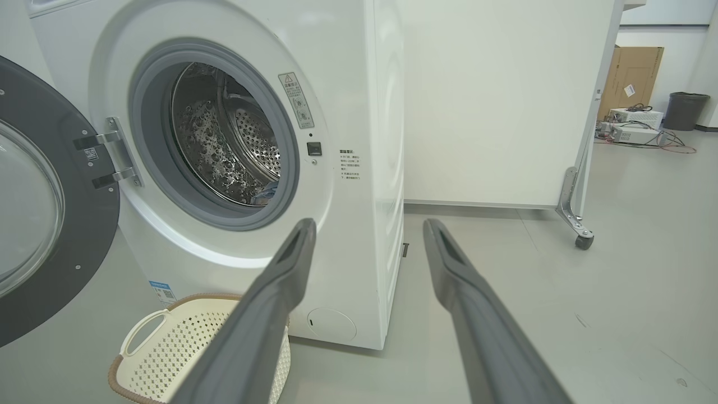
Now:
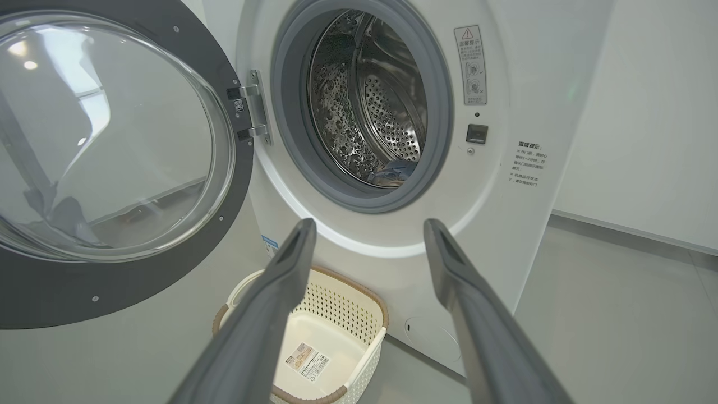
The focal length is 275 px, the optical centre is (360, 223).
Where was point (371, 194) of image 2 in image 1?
[251, 213]
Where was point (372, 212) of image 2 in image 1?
[254, 228]
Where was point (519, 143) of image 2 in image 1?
[340, 151]
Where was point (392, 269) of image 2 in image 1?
hidden
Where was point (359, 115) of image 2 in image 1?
[235, 146]
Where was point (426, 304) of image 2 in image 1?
[318, 295]
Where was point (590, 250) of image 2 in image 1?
[450, 227]
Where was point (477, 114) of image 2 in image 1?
[310, 135]
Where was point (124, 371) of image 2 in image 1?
out of view
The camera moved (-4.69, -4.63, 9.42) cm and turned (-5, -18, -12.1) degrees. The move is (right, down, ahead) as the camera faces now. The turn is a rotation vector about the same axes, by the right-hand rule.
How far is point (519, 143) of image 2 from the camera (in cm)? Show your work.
Same point in image 1: (340, 151)
Lens distortion: small
Without the rotation = (340, 151) rotated by (5, 18, 12.1) degrees = (447, 128)
Shift in x = 447 - 519 = -72 px
Pixels from centre = 447 - 360 = 87 px
Depth = (focal length · move right - pixels from centre · move ahead) / shift = (275 · (-4.69) - 87 · 9.42) / (-72) = (-1289.75 - 819.54) / (-72) = -2109.29 / (-72) = 29.3 cm
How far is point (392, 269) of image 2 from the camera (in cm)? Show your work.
Same point in image 1: hidden, so can't triangulate
Estimated depth ≈ 49.1 cm
